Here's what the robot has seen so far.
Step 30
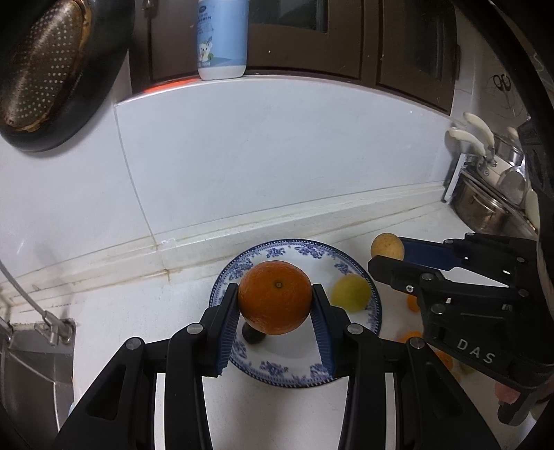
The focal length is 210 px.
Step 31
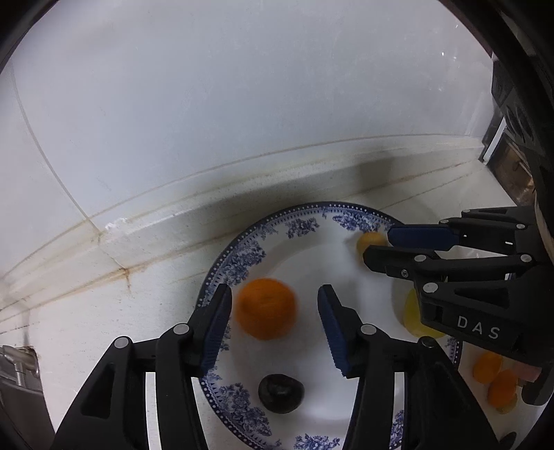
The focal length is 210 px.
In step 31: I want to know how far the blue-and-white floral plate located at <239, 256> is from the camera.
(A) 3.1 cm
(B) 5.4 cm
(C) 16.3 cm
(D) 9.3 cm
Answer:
(C)
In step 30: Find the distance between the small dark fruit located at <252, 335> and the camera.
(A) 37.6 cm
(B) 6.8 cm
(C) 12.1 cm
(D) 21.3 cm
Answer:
(D)
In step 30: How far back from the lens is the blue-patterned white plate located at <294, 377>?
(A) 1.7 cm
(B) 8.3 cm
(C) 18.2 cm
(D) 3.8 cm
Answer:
(C)
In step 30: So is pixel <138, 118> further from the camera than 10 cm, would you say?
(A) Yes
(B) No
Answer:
(A)
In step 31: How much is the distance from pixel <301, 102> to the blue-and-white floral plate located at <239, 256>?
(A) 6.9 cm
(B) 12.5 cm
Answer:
(B)
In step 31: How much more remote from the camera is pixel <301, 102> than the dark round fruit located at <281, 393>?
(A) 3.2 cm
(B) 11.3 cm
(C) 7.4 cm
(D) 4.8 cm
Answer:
(A)
